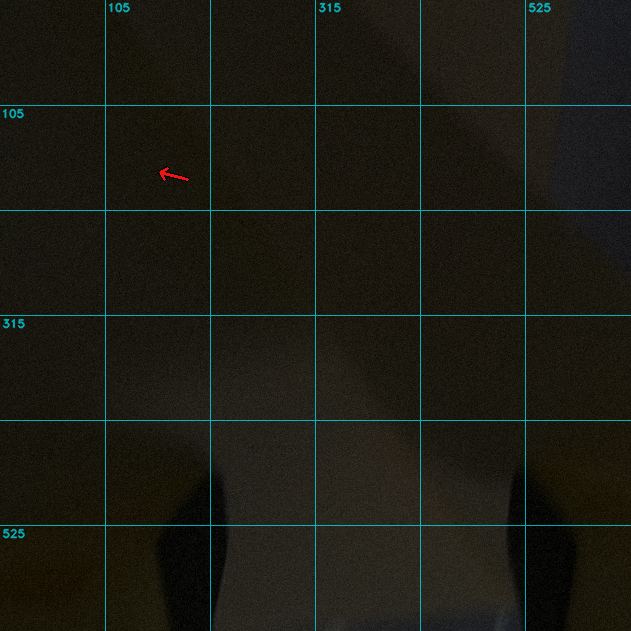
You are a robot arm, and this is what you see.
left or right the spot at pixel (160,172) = left
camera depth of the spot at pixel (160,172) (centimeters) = 7.1
